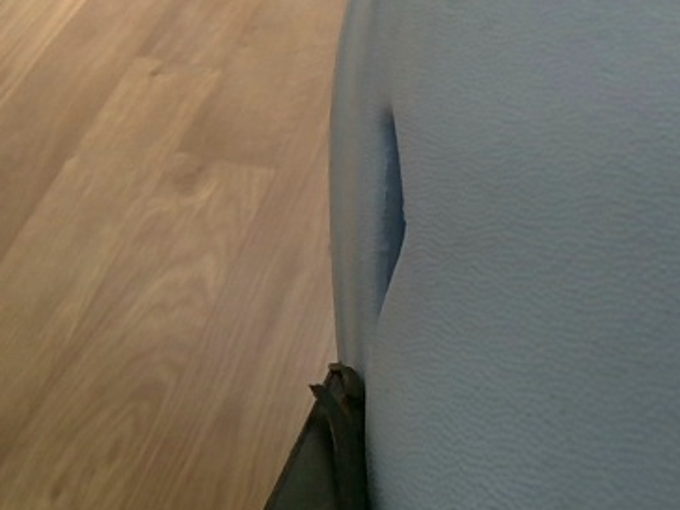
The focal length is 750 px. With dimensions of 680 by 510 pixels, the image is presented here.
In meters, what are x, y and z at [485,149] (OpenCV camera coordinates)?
(0.015, -0.011, 0.075)

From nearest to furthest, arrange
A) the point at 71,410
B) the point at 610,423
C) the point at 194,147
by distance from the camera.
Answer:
the point at 610,423, the point at 71,410, the point at 194,147

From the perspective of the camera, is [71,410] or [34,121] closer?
[71,410]

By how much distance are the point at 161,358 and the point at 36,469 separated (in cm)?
12.6

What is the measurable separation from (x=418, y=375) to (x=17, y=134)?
78.8 cm

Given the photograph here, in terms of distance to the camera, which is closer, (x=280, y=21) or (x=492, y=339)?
(x=492, y=339)

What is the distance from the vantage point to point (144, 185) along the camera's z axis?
70.8cm

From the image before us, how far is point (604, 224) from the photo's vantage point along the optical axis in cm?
6.8

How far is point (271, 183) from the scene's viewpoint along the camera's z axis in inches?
27.27

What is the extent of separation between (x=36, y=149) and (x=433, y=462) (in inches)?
30.06

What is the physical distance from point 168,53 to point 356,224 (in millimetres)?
780

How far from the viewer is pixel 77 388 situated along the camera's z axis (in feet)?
1.95

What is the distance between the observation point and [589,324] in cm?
6.6

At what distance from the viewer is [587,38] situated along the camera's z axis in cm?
7.6

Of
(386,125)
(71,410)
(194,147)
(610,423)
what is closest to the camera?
(610,423)

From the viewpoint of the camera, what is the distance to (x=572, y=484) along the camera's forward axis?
0.06m

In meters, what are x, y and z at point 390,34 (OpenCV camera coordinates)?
(0.006, -0.028, 0.093)

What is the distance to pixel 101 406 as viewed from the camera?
58.2cm

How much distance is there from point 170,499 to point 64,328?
184 millimetres

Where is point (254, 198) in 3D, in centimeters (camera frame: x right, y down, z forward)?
(-8.0, -5.3, 68.4)

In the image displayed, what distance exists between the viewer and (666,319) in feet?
0.21

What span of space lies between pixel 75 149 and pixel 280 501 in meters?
0.74
